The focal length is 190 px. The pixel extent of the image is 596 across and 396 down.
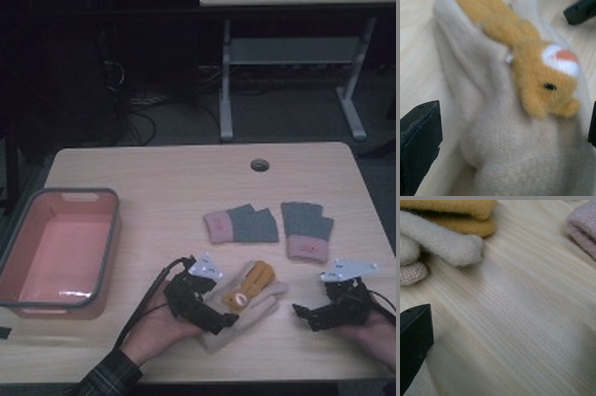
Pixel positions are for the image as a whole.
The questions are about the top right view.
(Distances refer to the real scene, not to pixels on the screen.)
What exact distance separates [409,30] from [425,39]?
16mm

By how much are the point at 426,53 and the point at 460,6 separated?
1.78 inches

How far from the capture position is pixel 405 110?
0.130 metres

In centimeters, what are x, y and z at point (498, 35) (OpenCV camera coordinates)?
(0.0, -3.5, 10.5)

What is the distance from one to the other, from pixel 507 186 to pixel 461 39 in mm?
94

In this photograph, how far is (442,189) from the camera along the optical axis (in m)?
0.115

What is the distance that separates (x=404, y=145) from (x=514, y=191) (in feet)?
0.157

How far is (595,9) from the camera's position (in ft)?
0.560

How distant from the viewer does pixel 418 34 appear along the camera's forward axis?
15.8 centimetres

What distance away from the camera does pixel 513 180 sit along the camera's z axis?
0.080 meters

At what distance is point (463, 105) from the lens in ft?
0.366

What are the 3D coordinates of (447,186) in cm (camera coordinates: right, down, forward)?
(-3.1, 5.5, 11.6)

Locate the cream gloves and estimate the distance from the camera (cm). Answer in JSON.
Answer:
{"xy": [519, 138], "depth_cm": 8.3}

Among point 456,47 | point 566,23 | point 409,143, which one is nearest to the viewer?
point 409,143

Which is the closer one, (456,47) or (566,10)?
(456,47)

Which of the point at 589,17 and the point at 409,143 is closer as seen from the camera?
the point at 409,143

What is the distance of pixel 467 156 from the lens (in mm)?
117

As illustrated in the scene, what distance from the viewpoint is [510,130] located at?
8.4 centimetres
